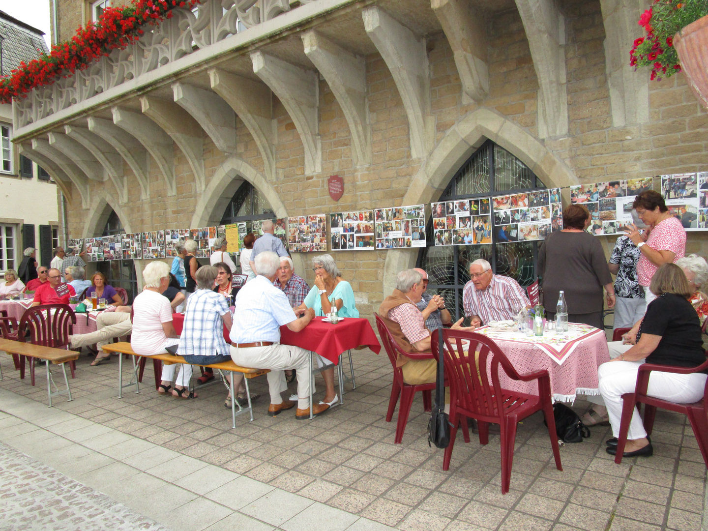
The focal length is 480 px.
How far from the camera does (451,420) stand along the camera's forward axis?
3131 millimetres

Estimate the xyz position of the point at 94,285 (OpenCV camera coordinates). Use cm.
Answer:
(-436, 33, 812)

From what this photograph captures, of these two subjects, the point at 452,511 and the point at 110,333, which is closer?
the point at 452,511

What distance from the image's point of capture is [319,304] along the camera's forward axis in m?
5.17

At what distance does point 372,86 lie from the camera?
734 cm

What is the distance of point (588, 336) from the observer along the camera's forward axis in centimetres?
341

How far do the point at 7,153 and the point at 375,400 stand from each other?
18859 mm

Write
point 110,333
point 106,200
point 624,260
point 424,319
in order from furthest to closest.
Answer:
1. point 106,200
2. point 110,333
3. point 624,260
4. point 424,319

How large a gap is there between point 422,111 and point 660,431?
4844 mm

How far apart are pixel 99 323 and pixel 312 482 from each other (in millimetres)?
4885

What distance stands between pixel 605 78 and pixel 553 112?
0.62 meters

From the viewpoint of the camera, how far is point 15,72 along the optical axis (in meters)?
11.0

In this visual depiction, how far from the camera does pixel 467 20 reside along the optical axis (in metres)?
5.75

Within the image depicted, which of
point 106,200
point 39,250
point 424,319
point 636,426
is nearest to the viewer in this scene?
point 636,426

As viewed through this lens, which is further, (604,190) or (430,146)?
(430,146)

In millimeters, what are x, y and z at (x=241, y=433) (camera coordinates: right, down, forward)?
(-910, 1364, 3924)

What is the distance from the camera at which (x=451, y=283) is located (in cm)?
724

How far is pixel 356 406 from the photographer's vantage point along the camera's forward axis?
4480 millimetres

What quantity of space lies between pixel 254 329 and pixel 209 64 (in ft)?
17.3

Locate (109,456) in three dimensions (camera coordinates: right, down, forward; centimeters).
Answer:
(-180, 141, 358)

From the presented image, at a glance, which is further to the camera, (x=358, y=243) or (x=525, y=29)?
(x=358, y=243)

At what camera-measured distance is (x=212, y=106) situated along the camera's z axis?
8836 millimetres

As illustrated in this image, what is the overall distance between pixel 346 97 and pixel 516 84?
93.4 inches
